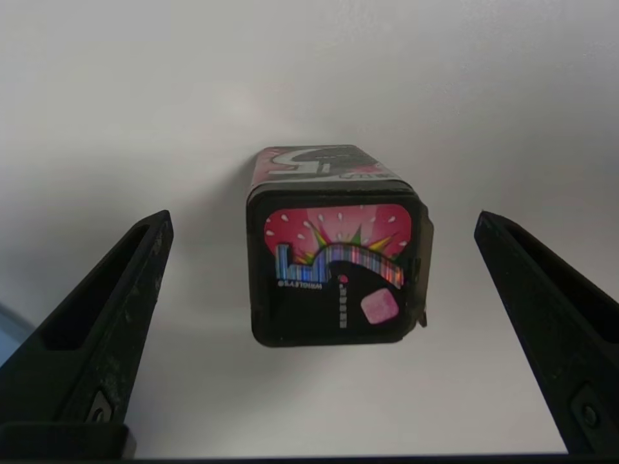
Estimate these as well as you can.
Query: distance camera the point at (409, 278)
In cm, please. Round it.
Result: roughly 10cm
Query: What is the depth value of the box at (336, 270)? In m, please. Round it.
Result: roughly 0.10m
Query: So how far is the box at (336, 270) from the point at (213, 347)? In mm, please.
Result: roughly 121mm
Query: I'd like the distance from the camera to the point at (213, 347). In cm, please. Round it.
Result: roughly 20cm
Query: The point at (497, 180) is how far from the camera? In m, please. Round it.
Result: roughly 0.18m
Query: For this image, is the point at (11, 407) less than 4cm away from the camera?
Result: nope
